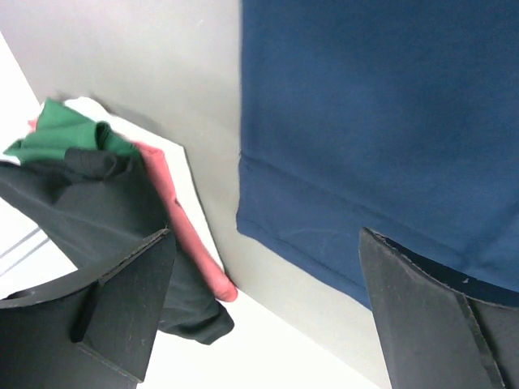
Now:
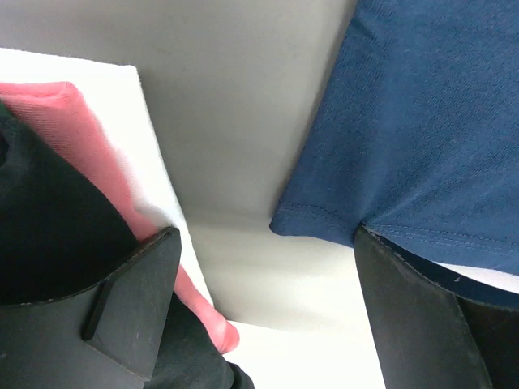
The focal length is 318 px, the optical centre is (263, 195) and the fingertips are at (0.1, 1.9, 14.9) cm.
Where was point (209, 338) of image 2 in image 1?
[209, 282]
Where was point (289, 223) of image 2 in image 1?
[243, 227]
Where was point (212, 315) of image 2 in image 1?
[216, 271]
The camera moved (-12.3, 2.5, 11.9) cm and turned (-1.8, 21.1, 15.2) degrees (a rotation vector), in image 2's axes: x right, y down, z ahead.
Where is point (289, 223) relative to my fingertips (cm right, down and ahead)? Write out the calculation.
Match in image 1: (243, 227)
Lens distortion: small
Without the rotation = (243, 227) rotated by (1.8, -21.1, -15.2) degrees = (128, 240)
Shift in x = 128 - 289 = -161 px
Pixels from centre = 128 - 263 = -135 px
Depth = (focal length * move right - pixels from centre * move ahead) / shift = (318 * (-12.3) - (-135) * 11.9) / (-161) = (-3911.4 - (-1606.5)) / (-161) = -2304.9 / (-161) = 14.3 cm
Right of the camera = (x - centre x) * depth / focal length = (289 - 263) * 14.3 / 318 = 1.2 cm
Down from the camera = (y - centre y) * depth / focal length = (223 - 195) * 14.3 / 318 = 1.3 cm
Offset = (right, down, depth) - fingertips = (1.2, 1.3, 14.3) - (0.1, 1.9, 14.9) = (1.1, -0.6, -0.6) cm
Between the fingers? yes
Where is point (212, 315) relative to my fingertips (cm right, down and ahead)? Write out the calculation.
Match in image 1: (216, 271)
Lens distortion: small
Without the rotation = (216, 271) rotated by (1.8, -21.1, -15.2) degrees = (110, 296)
Shift in x = 110 - 212 = -102 px
Pixels from centre = 110 - 263 = -153 px
Depth = (focal length * move right - pixels from centre * move ahead) / shift = (318 * (-12.3) - (-153) * 11.9) / (-102) = (-3911.4 - (-1820.7)) / (-102) = -2090.7 / (-102) = 20.5 cm
Right of the camera = (x - centre x) * depth / focal length = (212 - 263) * 20.5 / 318 = -3.3 cm
Down from the camera = (y - centre y) * depth / focal length = (315 - 195) * 20.5 / 318 = 7.7 cm
Offset = (right, down, depth) - fingertips = (-3.3, 7.7, 20.5) - (0.1, 1.9, 14.9) = (-3.4, 5.8, 5.6) cm
Between the fingers? no
